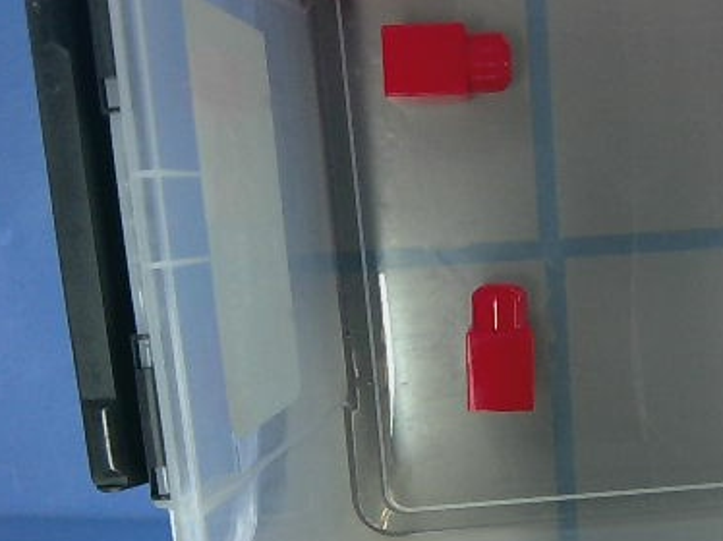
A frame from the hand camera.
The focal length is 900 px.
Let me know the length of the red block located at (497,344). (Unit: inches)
2.3 inches
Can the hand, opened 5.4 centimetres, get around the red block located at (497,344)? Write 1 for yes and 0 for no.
1
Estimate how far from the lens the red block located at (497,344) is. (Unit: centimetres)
40.9 centimetres
